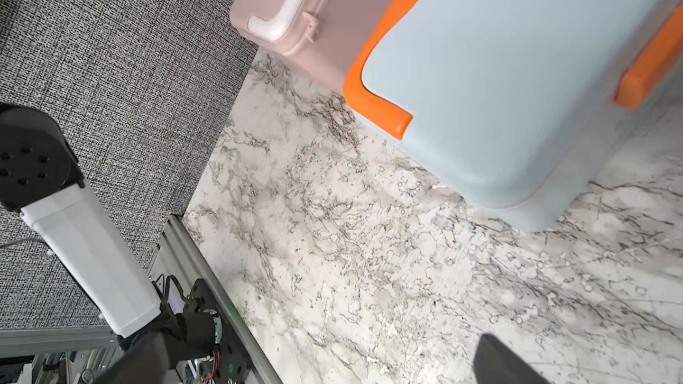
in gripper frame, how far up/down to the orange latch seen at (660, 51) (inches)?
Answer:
up: 2.7 in
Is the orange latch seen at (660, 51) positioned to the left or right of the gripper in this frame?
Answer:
right
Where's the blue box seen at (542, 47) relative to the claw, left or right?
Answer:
right
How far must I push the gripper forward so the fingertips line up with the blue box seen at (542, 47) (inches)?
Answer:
4.8 in
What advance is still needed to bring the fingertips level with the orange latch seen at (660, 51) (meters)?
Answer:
0.099 m
